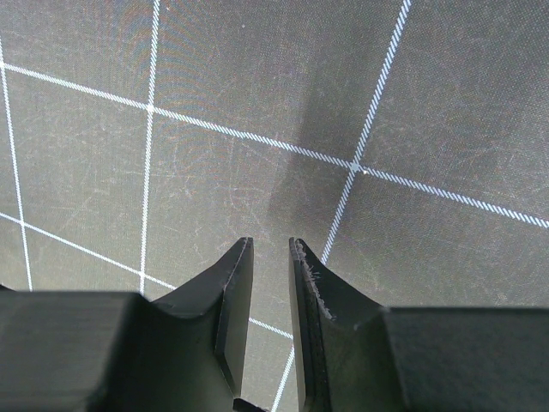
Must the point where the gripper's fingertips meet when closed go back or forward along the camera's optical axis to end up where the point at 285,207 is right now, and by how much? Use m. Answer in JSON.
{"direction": "forward", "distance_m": 0.021}

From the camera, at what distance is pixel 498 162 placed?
0.435 feet

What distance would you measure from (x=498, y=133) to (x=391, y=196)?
4.7cm

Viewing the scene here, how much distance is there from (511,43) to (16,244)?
325 millimetres

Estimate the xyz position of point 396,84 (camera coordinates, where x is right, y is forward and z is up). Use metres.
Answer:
(0.049, 0.135, 0.049)

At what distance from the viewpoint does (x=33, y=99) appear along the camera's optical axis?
0.652 ft

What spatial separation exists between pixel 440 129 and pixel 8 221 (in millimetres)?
292

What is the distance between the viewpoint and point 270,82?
15.1cm

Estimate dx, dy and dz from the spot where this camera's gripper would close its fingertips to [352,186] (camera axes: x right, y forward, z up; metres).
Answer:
(0.038, 0.006, 0.027)

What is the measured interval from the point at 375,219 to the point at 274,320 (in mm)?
88

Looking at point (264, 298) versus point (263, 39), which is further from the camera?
point (264, 298)

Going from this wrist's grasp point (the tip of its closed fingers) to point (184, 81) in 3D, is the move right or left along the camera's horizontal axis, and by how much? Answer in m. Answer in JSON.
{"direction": "left", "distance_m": 0.042}

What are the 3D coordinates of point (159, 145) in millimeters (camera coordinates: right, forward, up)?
(-63, 181, 33)

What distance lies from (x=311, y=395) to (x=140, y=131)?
0.16 meters

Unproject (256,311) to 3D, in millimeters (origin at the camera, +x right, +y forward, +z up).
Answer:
(-11, 201, -63)

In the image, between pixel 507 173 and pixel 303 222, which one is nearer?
pixel 507 173

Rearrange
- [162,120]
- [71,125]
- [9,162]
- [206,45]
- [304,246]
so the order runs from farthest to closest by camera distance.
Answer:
[9,162]
[71,125]
[162,120]
[206,45]
[304,246]

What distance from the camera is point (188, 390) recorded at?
0.190 feet

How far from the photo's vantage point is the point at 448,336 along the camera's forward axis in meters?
0.03

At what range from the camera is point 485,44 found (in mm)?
121

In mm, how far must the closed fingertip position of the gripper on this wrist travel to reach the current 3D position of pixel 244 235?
38

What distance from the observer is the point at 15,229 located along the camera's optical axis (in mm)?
248

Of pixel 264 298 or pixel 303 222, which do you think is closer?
pixel 303 222

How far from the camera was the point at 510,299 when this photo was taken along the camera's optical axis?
5.90 inches

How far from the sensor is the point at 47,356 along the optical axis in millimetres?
30

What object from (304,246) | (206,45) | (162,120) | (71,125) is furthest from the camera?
(71,125)

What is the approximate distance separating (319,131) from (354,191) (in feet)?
0.10
